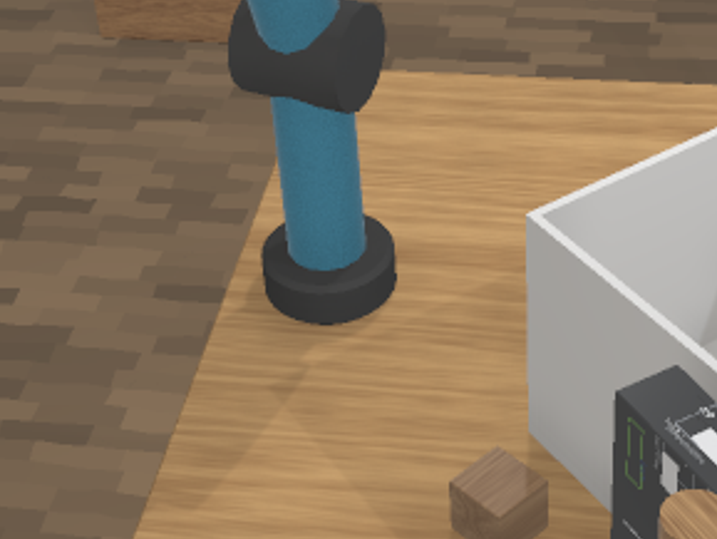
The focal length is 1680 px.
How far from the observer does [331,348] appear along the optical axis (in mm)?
1122

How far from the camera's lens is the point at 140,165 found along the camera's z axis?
9.607ft

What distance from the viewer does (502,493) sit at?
3.150 feet

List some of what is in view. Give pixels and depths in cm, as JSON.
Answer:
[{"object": "cube", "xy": [499, 505], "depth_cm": 95.3}]

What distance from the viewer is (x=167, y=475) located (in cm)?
104.3

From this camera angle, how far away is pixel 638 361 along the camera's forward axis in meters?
0.898

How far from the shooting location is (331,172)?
1.080 meters

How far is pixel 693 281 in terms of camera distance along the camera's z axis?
1.053 metres
